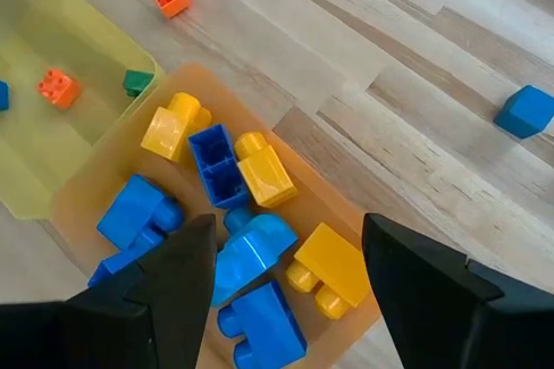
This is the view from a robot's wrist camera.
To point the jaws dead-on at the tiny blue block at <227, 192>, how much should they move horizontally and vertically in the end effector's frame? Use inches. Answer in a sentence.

The in-plane displacement from the gripper axis to the tiny blue block at <227, 192> amounts to 1.5 in to the left and 3.0 in down.

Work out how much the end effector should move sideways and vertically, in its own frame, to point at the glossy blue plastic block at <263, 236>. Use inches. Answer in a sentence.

To line the gripper up with the glossy blue plastic block at <263, 236> in its own frame, it should move 0.3 in to the left and 4.1 in down.

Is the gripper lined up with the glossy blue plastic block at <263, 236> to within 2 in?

No.

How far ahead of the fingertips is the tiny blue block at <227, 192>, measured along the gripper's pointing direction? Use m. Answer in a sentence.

The approach-axis offset between the TCP and the tiny blue block at <227, 192> is 0.189 m.

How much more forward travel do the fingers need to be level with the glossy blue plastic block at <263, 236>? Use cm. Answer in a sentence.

In the gripper's forward direction, the gap from the tips to the glossy blue plastic block at <263, 236> measures 16.5 cm.

